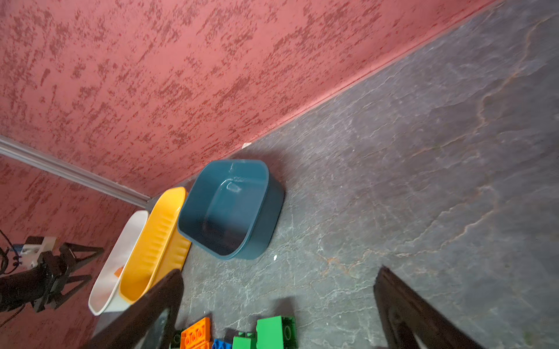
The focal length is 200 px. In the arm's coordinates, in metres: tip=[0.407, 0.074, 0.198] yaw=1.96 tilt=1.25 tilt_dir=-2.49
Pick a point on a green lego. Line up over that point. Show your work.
Green lego: pixel (276, 331)
Spot straight below the gripper: (380, 313)
Error right in the picture ~ -0.116 m
Error up in the picture ~ -0.011 m
Picture right, in the arm's axes = (cos(yaw), sin(yaw)) = (cos(1.96), sin(1.96)) = (-0.379, 0.925)
Picture up, in the arm's axes = (-sin(yaw), cos(yaw)) = (-0.925, -0.379)
Move = error right * picture right + error up * picture up = -0.116 * (-0.379, 0.925) + (-0.011) * (-0.925, -0.379) = (0.054, -0.103) m
Goal = tip + move = (0.407, 0.074) + (0.054, -0.103) = (0.461, -0.029) m
Distance to move = sqrt(0.054**2 + (-0.103)**2) = 0.116 m
Lined up to begin with (within 0.02 m)? 0.116 >= 0.02, so no
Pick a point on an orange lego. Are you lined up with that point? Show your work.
Orange lego: pixel (196, 335)
Spot straight below the gripper: (380, 313)
Error right in the picture ~ -0.294 m
Error up in the picture ~ -0.011 m
Picture right, in the arm's axes = (cos(yaw), sin(yaw)) = (cos(1.96), sin(1.96)) = (-0.379, 0.925)
Picture up, in the arm's axes = (-sin(yaw), cos(yaw)) = (-0.925, -0.379)
Move = error right * picture right + error up * picture up = -0.294 * (-0.379, 0.925) + (-0.011) * (-0.925, -0.379) = (0.122, -0.268) m
Goal = tip + move = (0.407, 0.074) + (0.122, -0.268) = (0.529, -0.194) m
Distance to move = sqrt(0.122**2 + (-0.268)**2) = 0.294 m
Lined up (within 0.02 m)? 0.294 >= 0.02, so no
